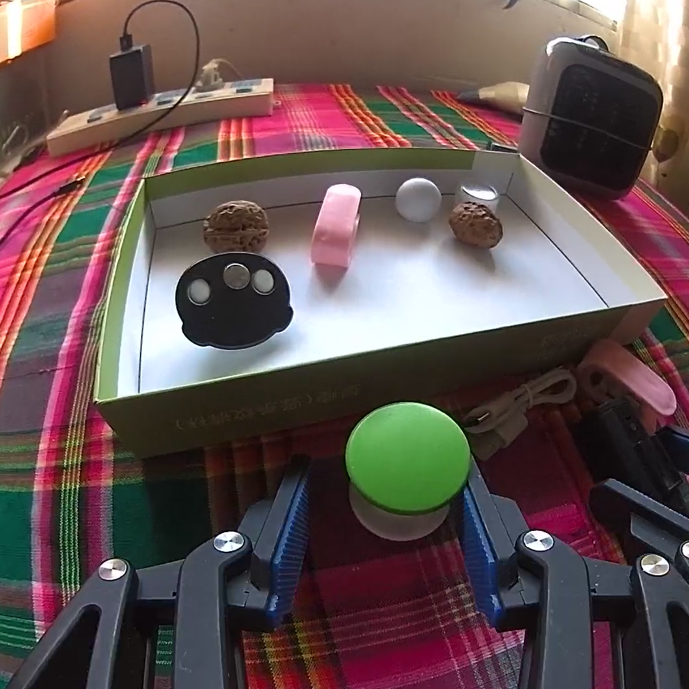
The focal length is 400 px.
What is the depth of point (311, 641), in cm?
9.6
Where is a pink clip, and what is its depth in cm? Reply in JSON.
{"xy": [339, 212], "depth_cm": 18.1}
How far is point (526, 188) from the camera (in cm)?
24.3
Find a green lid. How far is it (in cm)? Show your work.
Position in the image: (407, 455)
Endpoints: (345, 449), (468, 466)
Span in the image = √((468 - 345)² + (466 - 449)²) = 124 px
True span ≈ 3.3 cm
Depth = focal length · true span / span in the image = 400 · 3.3 / 124 = 10.6 cm
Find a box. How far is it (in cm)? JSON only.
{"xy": [425, 315], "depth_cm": 17.9}
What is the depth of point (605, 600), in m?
0.063
